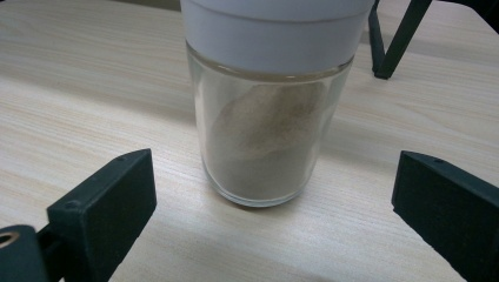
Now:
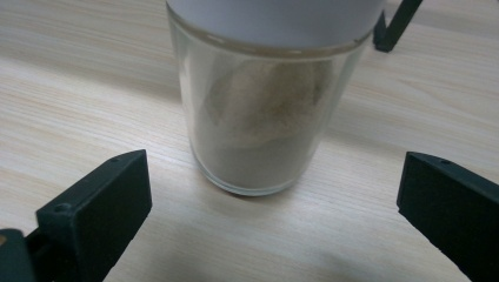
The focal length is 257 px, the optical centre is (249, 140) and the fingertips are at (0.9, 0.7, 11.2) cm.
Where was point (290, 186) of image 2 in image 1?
[292, 198]
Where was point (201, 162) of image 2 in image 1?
[212, 176]
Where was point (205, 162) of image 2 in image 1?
[215, 175]
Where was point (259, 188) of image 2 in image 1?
[264, 199]
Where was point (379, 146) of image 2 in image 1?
[378, 164]
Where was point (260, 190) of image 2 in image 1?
[265, 202]
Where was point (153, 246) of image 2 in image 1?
[165, 252]
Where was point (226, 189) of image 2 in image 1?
[234, 201]
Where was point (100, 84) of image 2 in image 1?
[124, 109]
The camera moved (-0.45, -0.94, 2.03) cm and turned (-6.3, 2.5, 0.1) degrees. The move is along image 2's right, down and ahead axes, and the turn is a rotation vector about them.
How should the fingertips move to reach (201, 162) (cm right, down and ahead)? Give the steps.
Match in image 1: (212, 176)
Lens distortion: small
Without the rotation = (212, 176) rotated by (6.3, -2.5, -0.1) degrees = (201, 148)
Disparity in y = 148 - 162 = -14 px
Pixels from centre = 148 - 140 = 8 px
Depth = (focal length × move down - pixels from centre × move ahead) / disparity = (257 × (-0.94) - 8 × 2.03) / (-14) = (-241.58 - 16.24) / (-14) = -257.82 / (-14) = 18.4 cm
Right of the camera = (x - centre x) × depth / focal length = (201 - 249) × 18.4 / 257 = -3.4 cm
Down from the camera = (y - centre y) × depth / focal length = (162 - 140) × 18.4 / 257 = 1.6 cm
Offset = (right, down, depth) - fingertips = (-3.4, 1.6, 18.4) - (0.9, 0.7, 11.2) = (-4.3, 0.9, 7.2) cm
Between the fingers? no
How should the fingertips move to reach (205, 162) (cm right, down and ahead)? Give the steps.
Match in image 1: (215, 175)
Lens distortion: small
Without the rotation = (215, 175) rotated by (6.3, -2.5, -0.1) degrees = (204, 147)
Disparity in y = 147 - 162 = -15 px
Pixels from centre = 147 - 140 = 7 px
Depth = (focal length × move down - pixels from centre × move ahead) / disparity = (257 × (-0.94) - 7 × 2.03) / (-15) = (-241.58 - 14.21) / (-15) = -255.79 / (-15) = 17.1 cm
Right of the camera = (x - centre x) × depth / focal length = (205 - 249) × 17.1 / 257 = -2.9 cm
Down from the camera = (y - centre y) × depth / focal length = (162 - 140) × 17.1 / 257 = 1.5 cm
Offset = (right, down, depth) - fingertips = (-2.9, 1.5, 17.1) - (0.9, 0.7, 11.2) = (-3.8, 0.8, 5.9) cm
Between the fingers? no
